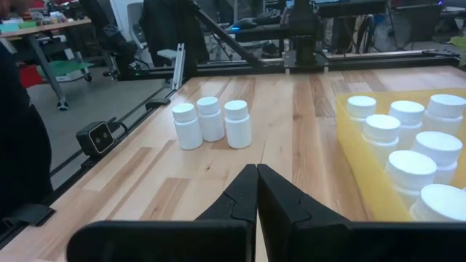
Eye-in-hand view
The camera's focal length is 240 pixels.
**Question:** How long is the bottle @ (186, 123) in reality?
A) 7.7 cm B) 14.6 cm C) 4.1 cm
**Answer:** A) 7.7 cm

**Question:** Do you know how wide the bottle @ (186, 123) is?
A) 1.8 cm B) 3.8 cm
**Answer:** B) 3.8 cm

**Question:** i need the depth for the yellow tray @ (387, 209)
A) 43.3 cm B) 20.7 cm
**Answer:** B) 20.7 cm

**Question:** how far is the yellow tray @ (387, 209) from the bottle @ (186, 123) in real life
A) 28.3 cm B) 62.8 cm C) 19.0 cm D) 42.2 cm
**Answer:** A) 28.3 cm

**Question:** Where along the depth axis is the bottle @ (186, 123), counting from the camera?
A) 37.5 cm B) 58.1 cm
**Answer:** A) 37.5 cm

